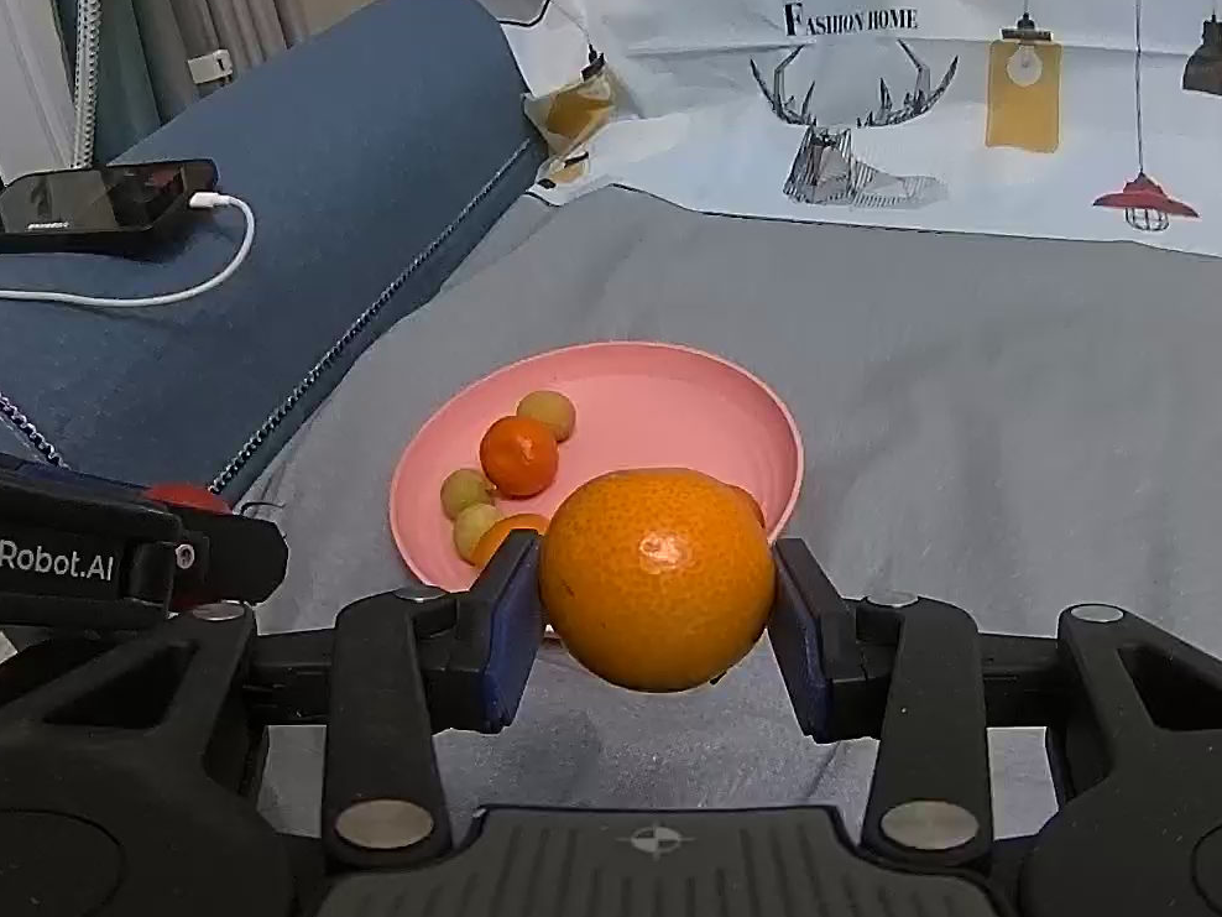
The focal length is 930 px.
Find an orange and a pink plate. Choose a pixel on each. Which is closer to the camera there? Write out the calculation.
Orange: at (657, 573), depth ≈ 12.3 cm
Pink plate: at (651, 400), depth ≈ 50.3 cm
Compare the depths: 12.3 < 50.3
Answer: orange
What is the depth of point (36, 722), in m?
0.062
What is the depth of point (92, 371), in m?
0.373
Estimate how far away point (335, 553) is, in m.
0.435
